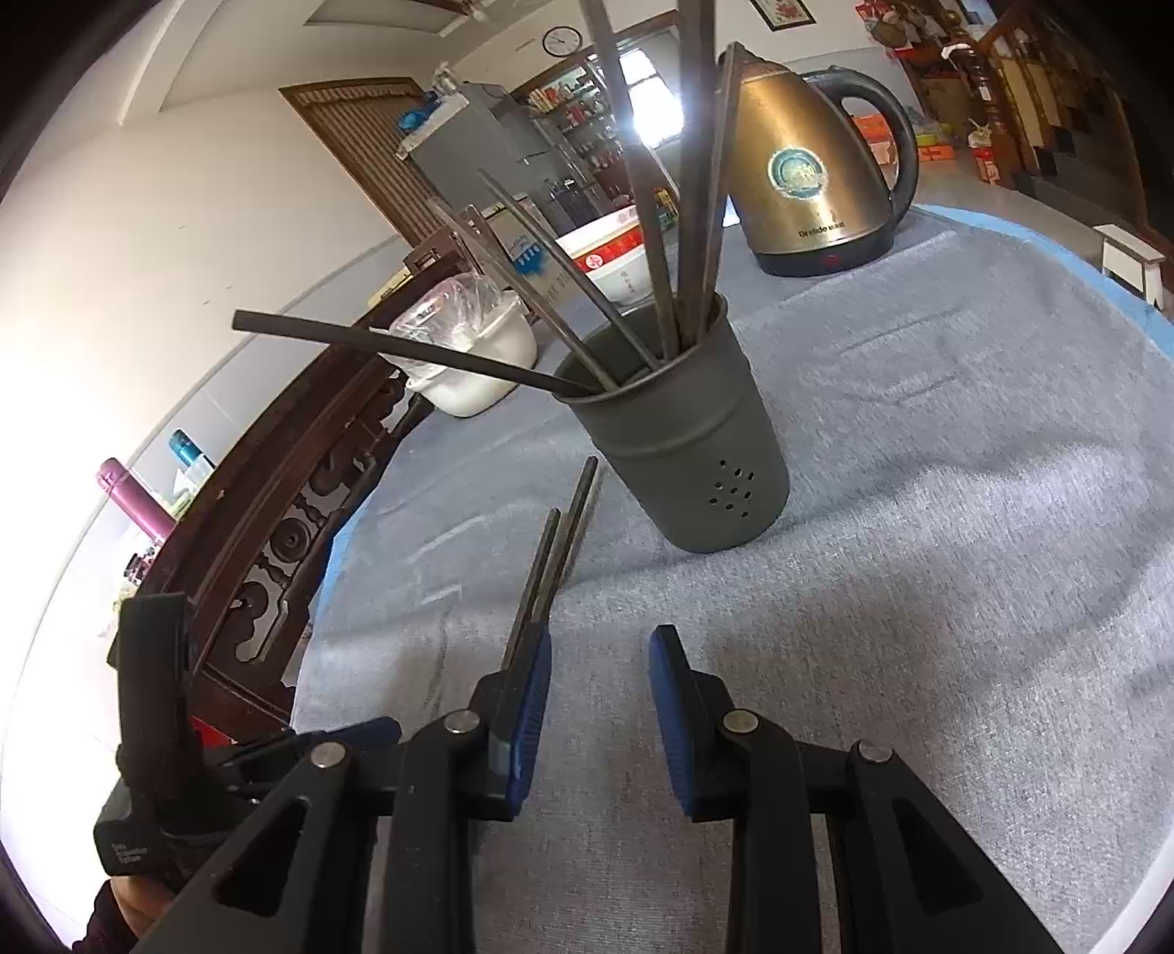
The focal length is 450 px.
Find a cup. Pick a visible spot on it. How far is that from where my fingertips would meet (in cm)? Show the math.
Where the fingertips would meet: pixel (597, 642), depth ≈ 12.9 cm
Cup: pixel (683, 456), depth ≈ 17.1 cm
Forward = object depth - fingertip depth = 17.1 - 12.9 = 4.2 cm
Right of the fingertips ≈ 3.3 cm
Down from the fingertips ≈ -6.0 cm
Total distance = sqrt(forward^2 + right^2 + down^2) = sqrt(4.2^2 + 3.3^2 + (-6.0)^2) = 8.0 cm
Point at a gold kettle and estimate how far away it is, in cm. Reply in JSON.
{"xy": [808, 169], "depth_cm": 26.2}
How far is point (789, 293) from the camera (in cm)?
34.1
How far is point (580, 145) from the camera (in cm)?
322.9
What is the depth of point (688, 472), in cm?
17.7
